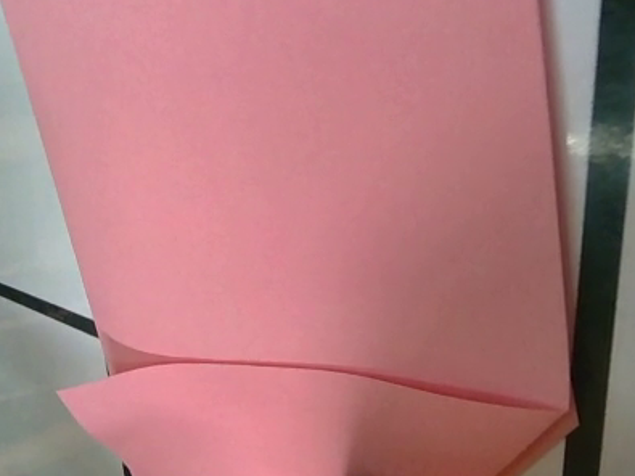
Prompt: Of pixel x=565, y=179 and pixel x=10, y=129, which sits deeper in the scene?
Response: pixel x=10, y=129

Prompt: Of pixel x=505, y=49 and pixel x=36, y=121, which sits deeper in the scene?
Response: pixel x=36, y=121

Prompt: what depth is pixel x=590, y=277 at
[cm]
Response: 6.2

